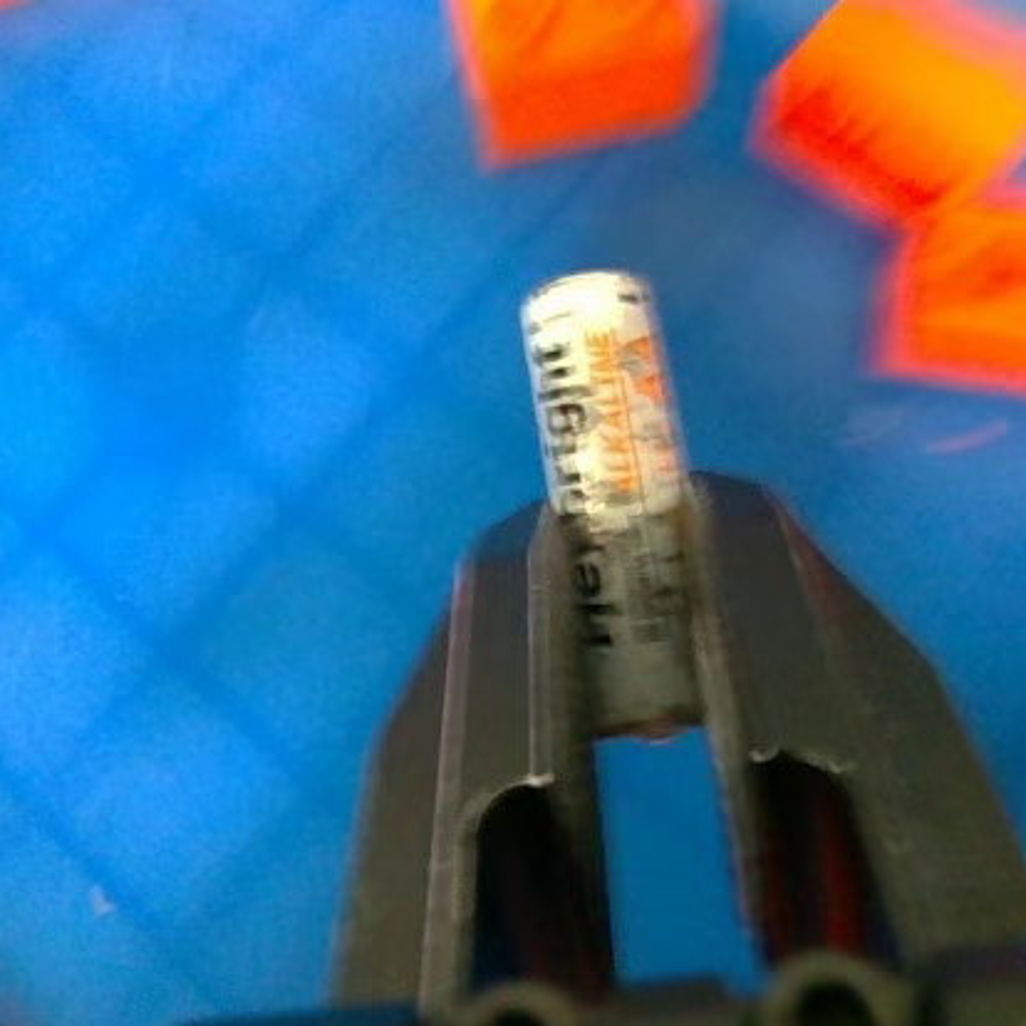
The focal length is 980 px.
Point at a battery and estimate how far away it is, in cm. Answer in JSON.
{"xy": [593, 338], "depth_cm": 10.1}
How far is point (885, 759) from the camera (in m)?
0.064
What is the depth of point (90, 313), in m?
0.163
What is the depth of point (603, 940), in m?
0.068
